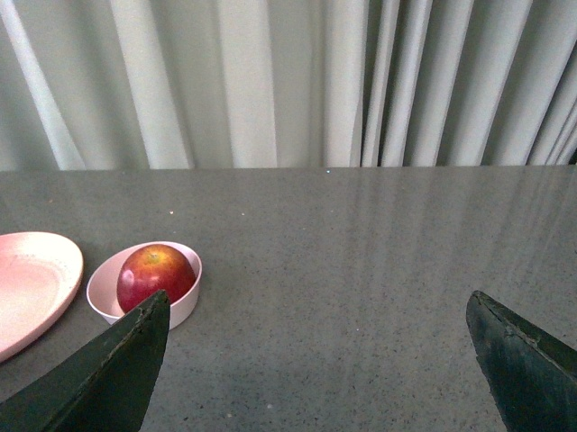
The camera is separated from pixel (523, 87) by 64.0 centimeters.
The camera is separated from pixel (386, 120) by 67.3 centimeters.
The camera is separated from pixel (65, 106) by 64.5 centimeters.
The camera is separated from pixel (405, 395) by 32.1 centimeters.
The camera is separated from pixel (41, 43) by 58.1 centimeters.
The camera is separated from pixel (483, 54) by 60.0 centimeters.
